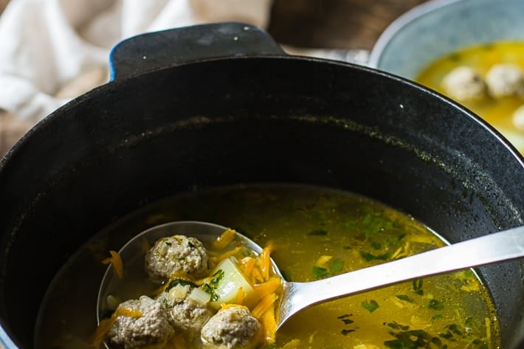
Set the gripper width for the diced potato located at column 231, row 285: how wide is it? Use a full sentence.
Edge to edge, the diced potato located at column 231, row 285 spans 0.7 in.
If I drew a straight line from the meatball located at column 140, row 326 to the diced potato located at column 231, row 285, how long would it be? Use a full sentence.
Taking depth into account, the meatball located at column 140, row 326 and the diced potato located at column 231, row 285 are 2.1 in apart.
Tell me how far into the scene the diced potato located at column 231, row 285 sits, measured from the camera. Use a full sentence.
The depth at the diced potato located at column 231, row 285 is 27.8 in.
